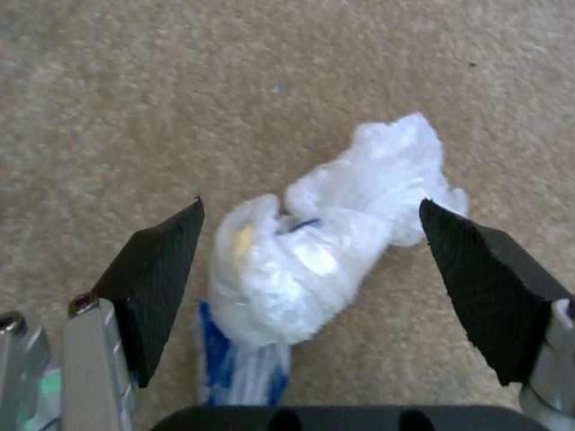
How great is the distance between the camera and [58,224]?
18.7cm

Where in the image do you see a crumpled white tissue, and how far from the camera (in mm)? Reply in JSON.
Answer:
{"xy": [335, 233], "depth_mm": 140}

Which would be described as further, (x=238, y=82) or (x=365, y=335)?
(x=238, y=82)

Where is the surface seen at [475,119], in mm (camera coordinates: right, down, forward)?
(129, -49, 200)

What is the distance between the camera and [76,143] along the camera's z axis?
0.20 meters

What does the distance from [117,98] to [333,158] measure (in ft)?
0.52

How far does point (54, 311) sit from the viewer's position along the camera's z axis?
0.17 meters

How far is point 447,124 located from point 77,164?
256mm

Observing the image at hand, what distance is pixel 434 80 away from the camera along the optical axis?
0.21 metres

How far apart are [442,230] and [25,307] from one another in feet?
0.76

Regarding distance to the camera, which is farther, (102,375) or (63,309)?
(63,309)

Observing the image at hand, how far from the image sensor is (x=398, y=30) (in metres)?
0.22

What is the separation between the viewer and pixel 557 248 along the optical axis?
17.8 centimetres

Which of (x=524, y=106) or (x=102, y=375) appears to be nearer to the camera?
(x=102, y=375)

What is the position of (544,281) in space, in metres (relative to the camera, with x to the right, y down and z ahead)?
(0.069, 0.014, 0.078)

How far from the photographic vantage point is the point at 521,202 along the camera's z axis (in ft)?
0.61

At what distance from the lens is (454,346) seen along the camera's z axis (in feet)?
0.54

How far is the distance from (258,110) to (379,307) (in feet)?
0.41
